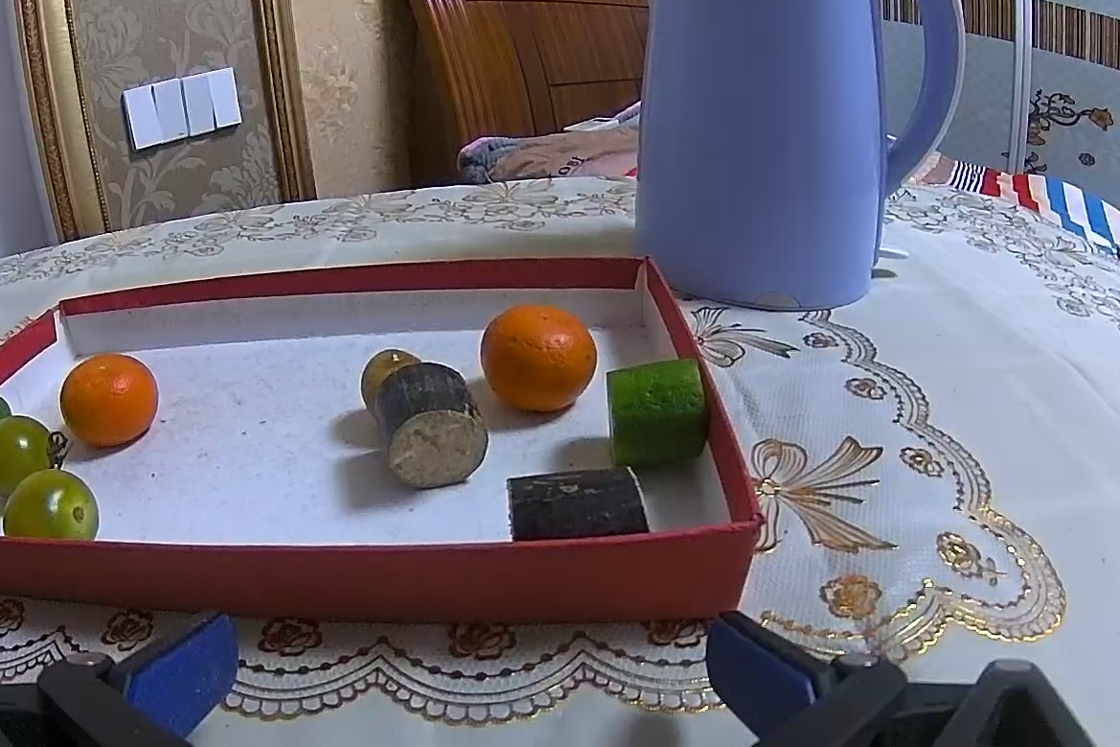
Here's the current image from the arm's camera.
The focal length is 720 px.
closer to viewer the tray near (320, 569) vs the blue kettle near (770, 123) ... tray
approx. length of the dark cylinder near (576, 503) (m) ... 0.033
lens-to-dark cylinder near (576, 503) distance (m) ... 0.175
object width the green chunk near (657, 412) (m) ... 0.032
